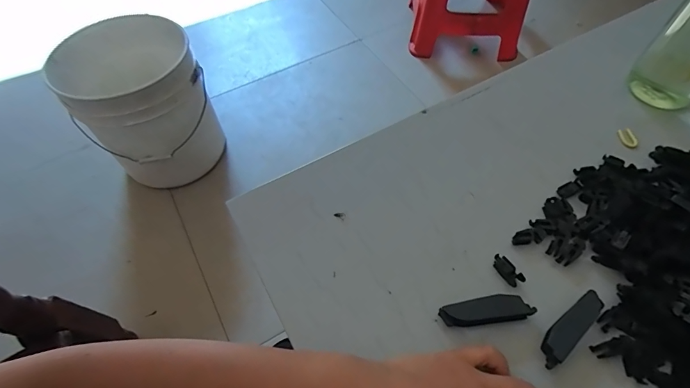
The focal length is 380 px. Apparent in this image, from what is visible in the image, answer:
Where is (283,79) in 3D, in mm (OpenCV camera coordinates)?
(-210, -394, 1300)

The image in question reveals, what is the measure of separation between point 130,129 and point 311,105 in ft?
1.770

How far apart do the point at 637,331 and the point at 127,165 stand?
1.186m

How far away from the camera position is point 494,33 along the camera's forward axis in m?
1.257

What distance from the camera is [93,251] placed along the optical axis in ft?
3.935

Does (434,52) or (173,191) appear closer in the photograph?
(173,191)

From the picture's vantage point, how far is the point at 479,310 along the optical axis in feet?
0.999

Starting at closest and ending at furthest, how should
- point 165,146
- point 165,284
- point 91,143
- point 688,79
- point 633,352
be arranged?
point 633,352 < point 688,79 < point 165,146 < point 91,143 < point 165,284

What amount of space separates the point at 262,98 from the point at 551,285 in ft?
3.630

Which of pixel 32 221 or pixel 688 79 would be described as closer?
pixel 688 79

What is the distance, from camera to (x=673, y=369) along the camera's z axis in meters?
0.282

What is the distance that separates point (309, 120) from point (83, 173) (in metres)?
0.674

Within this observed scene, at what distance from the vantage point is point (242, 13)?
154.1cm

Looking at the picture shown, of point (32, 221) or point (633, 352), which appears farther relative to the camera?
point (32, 221)

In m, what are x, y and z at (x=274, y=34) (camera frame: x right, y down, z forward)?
(-0.268, -0.608, 1.448)

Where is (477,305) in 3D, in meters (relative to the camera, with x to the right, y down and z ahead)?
(0.107, 0.090, 0.306)

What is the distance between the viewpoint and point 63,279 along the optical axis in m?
1.221

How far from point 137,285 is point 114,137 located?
1.824ft

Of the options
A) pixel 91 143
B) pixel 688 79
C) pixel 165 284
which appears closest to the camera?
pixel 688 79

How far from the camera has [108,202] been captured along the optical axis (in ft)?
3.761

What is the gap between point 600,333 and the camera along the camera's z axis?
0.301 meters

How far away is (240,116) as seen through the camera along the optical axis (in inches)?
47.13

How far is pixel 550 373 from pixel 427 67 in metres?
1.262
